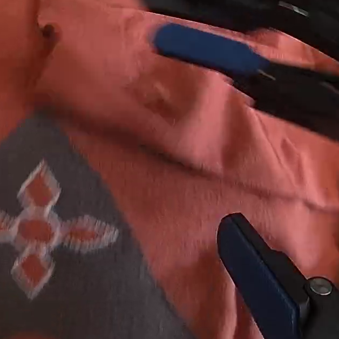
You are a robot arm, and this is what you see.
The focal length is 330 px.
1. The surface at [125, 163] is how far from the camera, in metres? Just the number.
0.171
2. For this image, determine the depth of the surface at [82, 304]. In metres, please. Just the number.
0.137
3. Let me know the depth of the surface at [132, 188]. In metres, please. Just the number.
0.169
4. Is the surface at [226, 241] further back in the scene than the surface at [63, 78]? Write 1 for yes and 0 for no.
0
